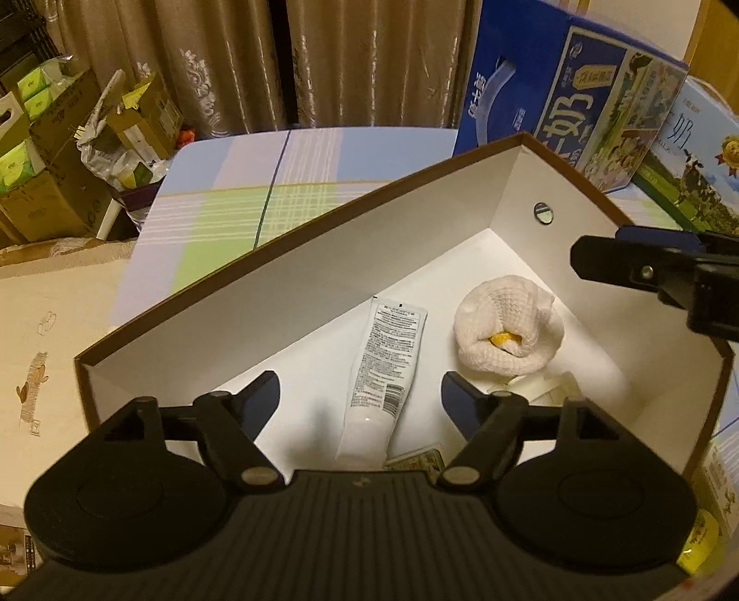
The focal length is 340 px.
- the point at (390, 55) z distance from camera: 1047 mm
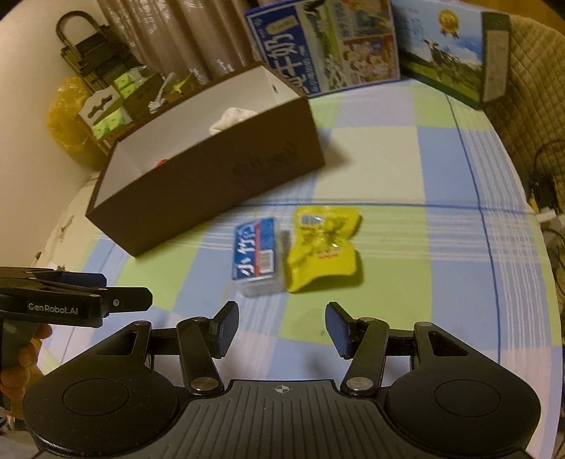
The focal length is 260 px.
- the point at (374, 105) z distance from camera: 428 mm
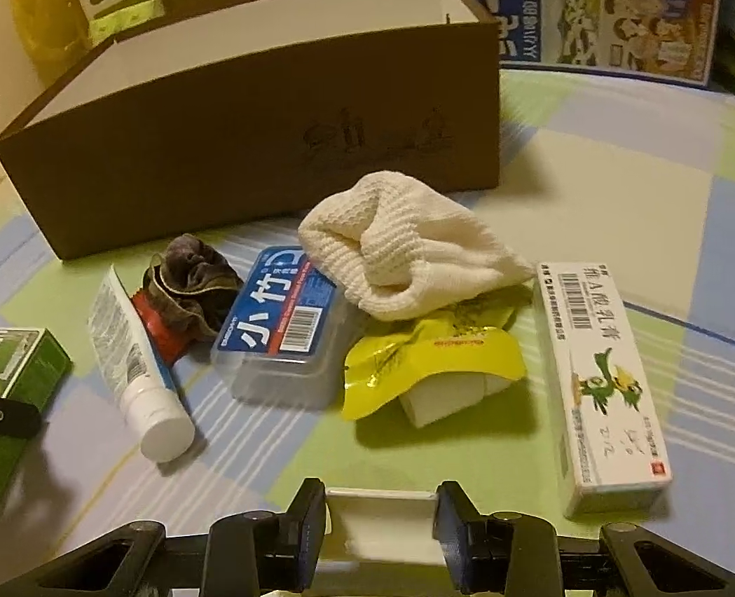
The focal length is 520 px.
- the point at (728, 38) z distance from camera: 412 mm
